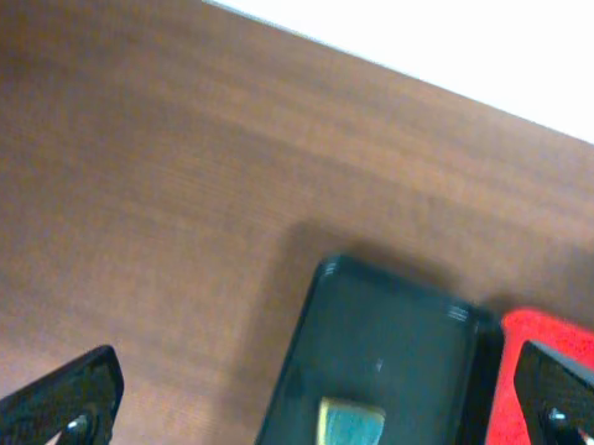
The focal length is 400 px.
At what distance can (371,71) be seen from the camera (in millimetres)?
489

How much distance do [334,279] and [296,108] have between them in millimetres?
203

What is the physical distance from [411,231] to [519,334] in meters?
0.152

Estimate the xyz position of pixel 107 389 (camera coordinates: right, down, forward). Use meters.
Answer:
(-0.042, 0.038, 0.092)

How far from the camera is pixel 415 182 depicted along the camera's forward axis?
446 millimetres

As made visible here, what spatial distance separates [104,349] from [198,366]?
0.299m

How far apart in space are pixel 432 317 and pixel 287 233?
17.0cm

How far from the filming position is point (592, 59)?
38.6 cm

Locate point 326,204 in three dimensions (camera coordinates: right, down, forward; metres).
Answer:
(0.032, -0.019, 0.430)

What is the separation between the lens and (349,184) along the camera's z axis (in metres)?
0.439

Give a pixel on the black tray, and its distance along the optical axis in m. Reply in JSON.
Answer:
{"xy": [383, 346], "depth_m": 0.385}

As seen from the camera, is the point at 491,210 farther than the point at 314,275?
Yes

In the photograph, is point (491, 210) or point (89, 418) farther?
point (491, 210)

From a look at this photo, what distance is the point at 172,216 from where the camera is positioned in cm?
41.2

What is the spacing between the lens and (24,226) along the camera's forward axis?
39.7 centimetres

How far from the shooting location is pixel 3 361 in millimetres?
360

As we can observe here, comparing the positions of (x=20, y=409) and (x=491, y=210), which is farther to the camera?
(x=491, y=210)

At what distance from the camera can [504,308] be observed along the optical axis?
410mm
